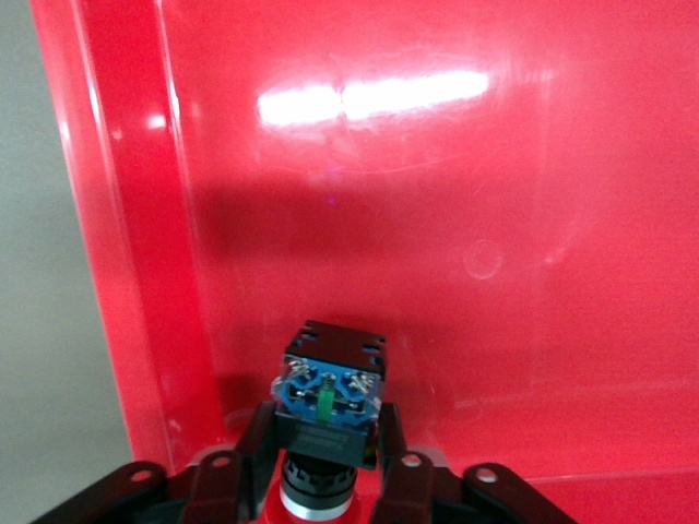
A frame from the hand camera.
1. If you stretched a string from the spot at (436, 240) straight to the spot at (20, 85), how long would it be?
The distance is about 162 millimeters.
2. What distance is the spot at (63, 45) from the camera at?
About 120 millimeters.
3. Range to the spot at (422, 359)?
Close to 178 millimeters.
